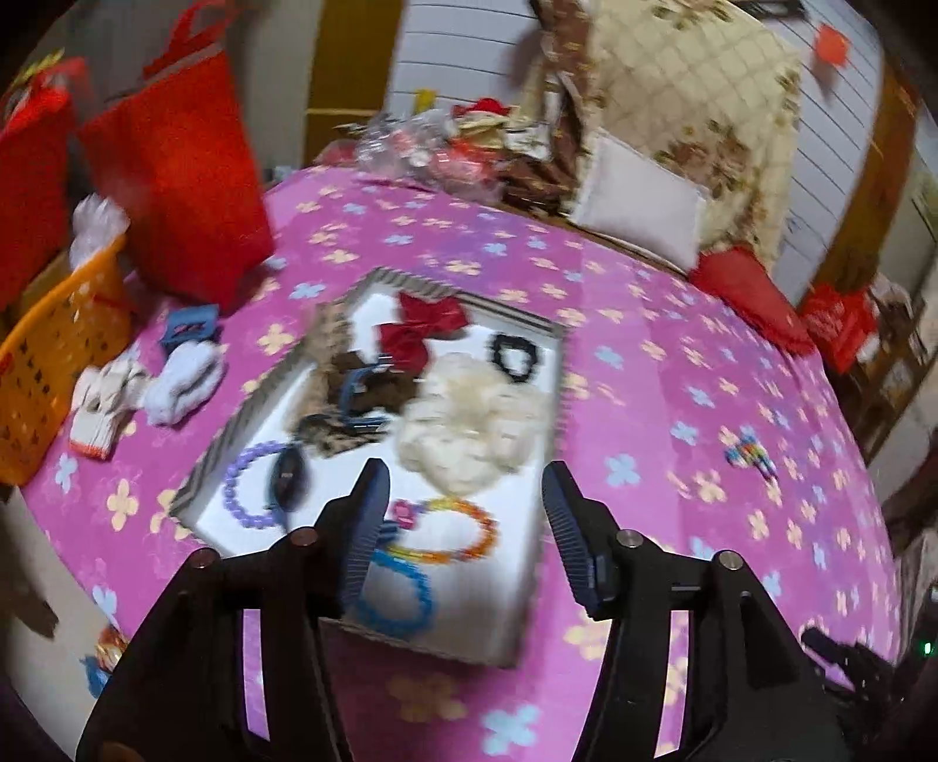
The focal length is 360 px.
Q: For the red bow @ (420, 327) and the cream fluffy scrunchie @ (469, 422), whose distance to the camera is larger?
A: red bow
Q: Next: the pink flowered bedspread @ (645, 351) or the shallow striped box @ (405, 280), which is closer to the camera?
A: shallow striped box
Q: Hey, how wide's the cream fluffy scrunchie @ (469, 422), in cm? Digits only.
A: 10
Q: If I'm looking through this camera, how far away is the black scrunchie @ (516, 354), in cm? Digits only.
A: 37
